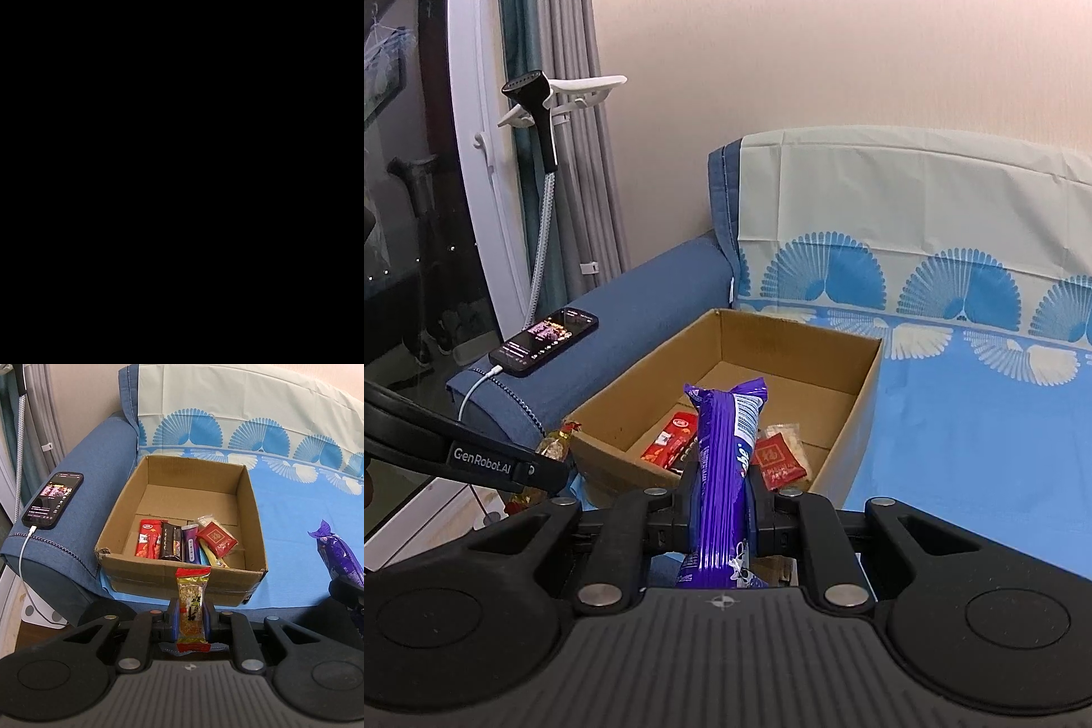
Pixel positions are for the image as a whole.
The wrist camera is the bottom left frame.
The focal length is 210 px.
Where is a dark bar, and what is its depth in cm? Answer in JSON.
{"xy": [173, 541], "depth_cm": 44.2}
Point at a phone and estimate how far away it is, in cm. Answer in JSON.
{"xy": [53, 500], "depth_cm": 32.2}
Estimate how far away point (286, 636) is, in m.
0.08
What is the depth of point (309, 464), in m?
0.79
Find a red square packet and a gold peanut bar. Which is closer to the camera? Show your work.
Red square packet: at (217, 537), depth ~ 42.2 cm
Gold peanut bar: at (191, 603), depth ~ 14.4 cm
Comparison: 14.4 < 42.2
Closer to the camera: gold peanut bar
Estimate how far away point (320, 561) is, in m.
0.49
